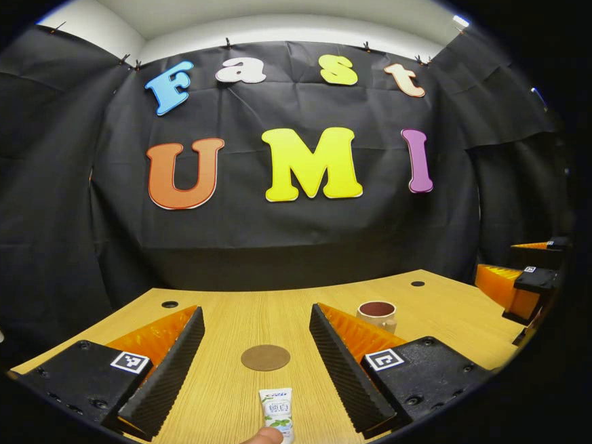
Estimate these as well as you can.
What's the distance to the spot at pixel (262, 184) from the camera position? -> 688 millimeters.
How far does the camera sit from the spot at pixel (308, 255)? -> 713 millimeters.
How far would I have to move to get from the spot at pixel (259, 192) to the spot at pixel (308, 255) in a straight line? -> 287 millimeters.
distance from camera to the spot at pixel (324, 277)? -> 728 millimeters.
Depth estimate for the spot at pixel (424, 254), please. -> 779 millimeters.
